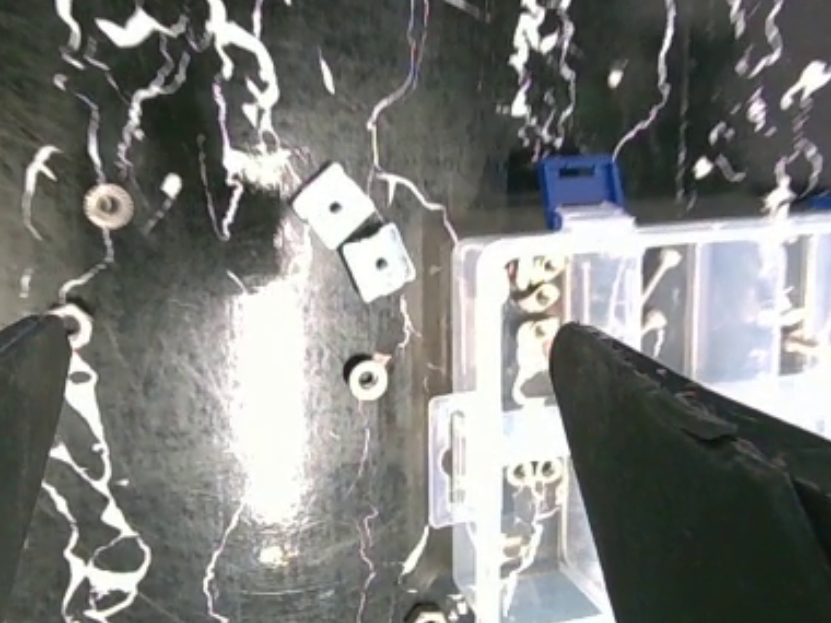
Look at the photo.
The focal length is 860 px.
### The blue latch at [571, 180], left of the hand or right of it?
right

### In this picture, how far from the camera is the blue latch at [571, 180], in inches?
10.8

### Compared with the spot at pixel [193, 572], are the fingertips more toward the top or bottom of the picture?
top

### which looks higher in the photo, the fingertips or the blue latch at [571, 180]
the blue latch at [571, 180]

